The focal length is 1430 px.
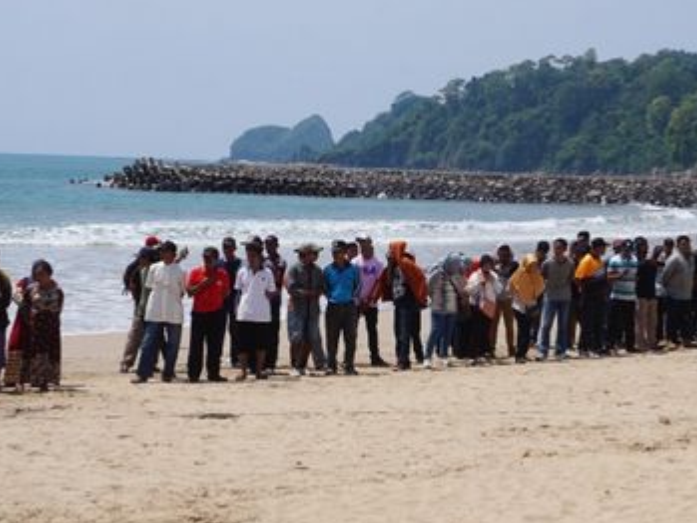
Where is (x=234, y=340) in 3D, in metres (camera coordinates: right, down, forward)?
(-1.24, 0.86, 15.82)

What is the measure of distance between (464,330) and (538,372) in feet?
5.08

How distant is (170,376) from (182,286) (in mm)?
942

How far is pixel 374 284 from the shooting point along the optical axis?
16.3 meters

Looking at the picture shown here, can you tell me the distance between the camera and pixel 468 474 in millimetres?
9603

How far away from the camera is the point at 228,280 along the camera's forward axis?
49.3ft

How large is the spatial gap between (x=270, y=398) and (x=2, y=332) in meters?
2.63

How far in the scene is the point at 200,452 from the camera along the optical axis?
1066 cm

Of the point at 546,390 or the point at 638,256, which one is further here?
the point at 638,256

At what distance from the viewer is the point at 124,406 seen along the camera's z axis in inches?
515

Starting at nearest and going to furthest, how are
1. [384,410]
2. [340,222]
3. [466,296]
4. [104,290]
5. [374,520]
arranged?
[374,520] → [384,410] → [466,296] → [104,290] → [340,222]

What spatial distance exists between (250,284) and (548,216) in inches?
2290

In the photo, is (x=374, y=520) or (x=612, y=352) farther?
(x=612, y=352)

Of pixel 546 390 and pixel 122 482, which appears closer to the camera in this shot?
pixel 122 482

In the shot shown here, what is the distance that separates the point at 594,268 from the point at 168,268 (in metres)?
5.58

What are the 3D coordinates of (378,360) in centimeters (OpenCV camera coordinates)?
(36, 116, 1680)

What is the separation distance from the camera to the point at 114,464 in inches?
402

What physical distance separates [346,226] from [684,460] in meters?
45.6

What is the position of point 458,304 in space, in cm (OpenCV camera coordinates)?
(130, 51, 1681)

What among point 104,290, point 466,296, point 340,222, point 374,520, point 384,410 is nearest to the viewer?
point 374,520

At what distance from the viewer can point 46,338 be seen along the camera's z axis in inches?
565

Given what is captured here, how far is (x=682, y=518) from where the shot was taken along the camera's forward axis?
8.01m

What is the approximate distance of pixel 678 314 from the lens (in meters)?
18.2
